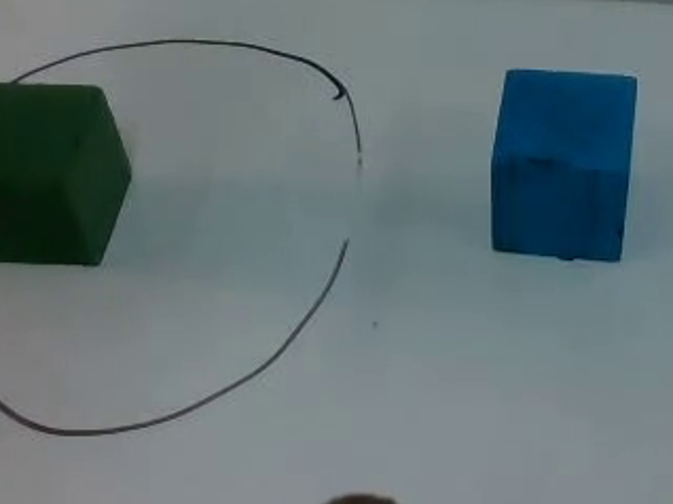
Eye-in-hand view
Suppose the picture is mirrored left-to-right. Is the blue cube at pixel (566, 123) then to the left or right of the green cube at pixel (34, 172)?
left
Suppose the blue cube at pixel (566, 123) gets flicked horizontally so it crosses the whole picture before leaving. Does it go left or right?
left
